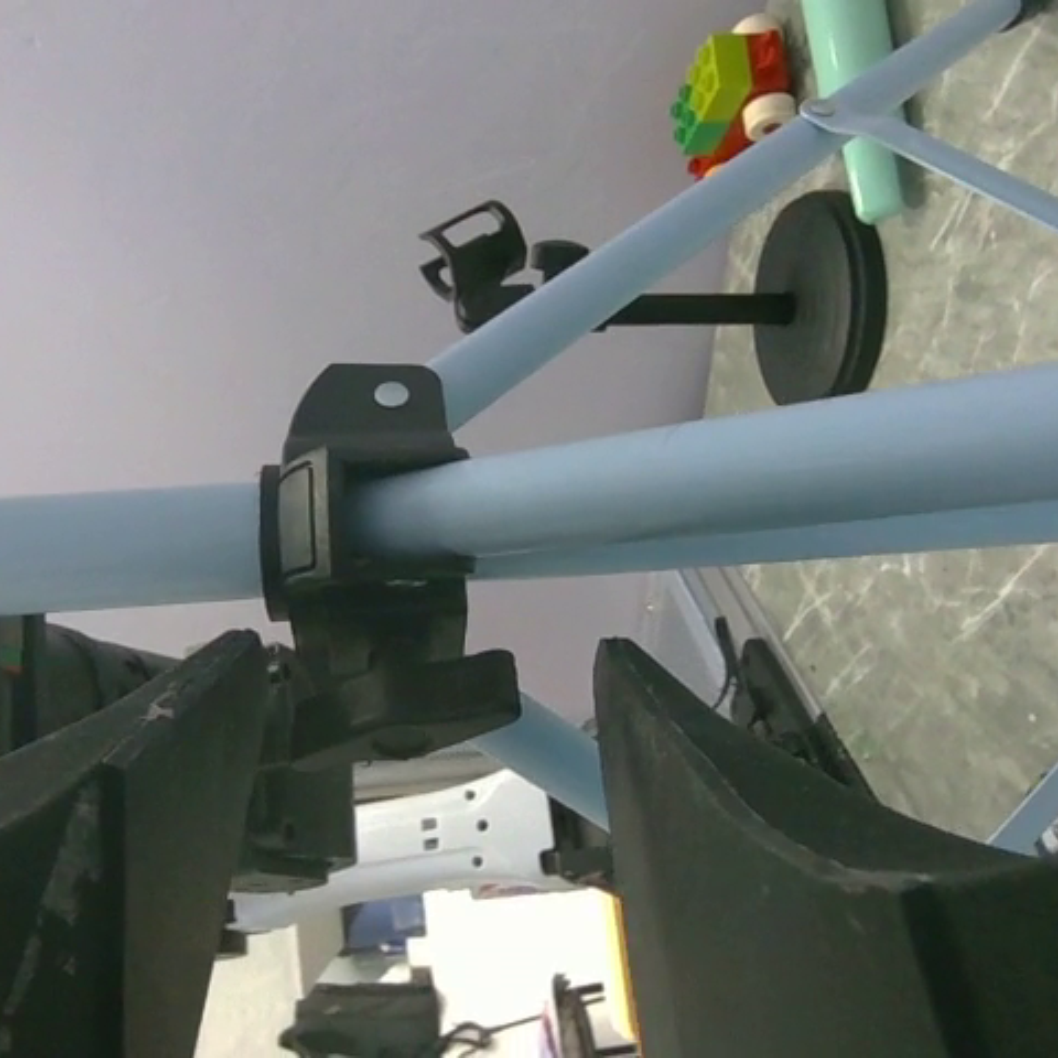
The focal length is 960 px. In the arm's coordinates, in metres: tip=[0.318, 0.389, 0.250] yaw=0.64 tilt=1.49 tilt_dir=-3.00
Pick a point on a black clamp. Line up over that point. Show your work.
Black clamp: at (404, 695)
Going straight down, the gripper lands at: (427, 644)
Offset right in the picture ~ 0.016 m, ignoring height (the point only appears left of the landing spot because of the viewpoint)
Offset up in the picture ~ 0.002 m
Picture right, in the arm's axes = (cos(yaw), sin(yaw)) = (cos(0.64), sin(0.64)) = (0.802, 0.597)
Picture up, in the arm's axes = (-sin(yaw), cos(yaw)) = (-0.597, 0.802)
Move = offset right * picture right + offset up * picture up = 0.016 * (0.802, 0.597) + 0.002 * (-0.597, 0.802) = (0.012, 0.011) m
Goal = tip + move = (0.318, 0.389) + (0.012, 0.011) = (0.330, 0.400) m
Length of the move = sqrt(0.012**2 + 0.011**2) = 0.016 m
Lined up before moving (within 0.02 m)? 0.016 < 0.02, so yes
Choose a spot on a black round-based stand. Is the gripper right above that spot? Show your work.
Black round-based stand: at (821, 254)
Going straight down, the gripper lands at: (427, 644)
Offset right in the picture ~ -0.324 m, ignoring height (the point only appears right of the landing spot because of the viewpoint)
Offset up in the picture ~ 0.025 m
Picture right, in the arm's axes = (cos(yaw), sin(yaw)) = (cos(0.64), sin(0.64)) = (0.802, 0.597)
Picture up, in the arm's axes = (-sin(yaw), cos(yaw)) = (-0.597, 0.802)
Move = offset right * picture right + offset up * picture up = -0.324 * (0.802, 0.597) + 0.025 * (-0.597, 0.802) = (-0.275, -0.173) m
Goal = tip + move = (0.318, 0.389) + (-0.275, -0.173) = (0.043, 0.216) m
Length of the move = sqrt((-0.275)**2 + (-0.173)**2) = 0.325 m
Lined up (within 0.02 m)? 0.325 >= 0.02, so no
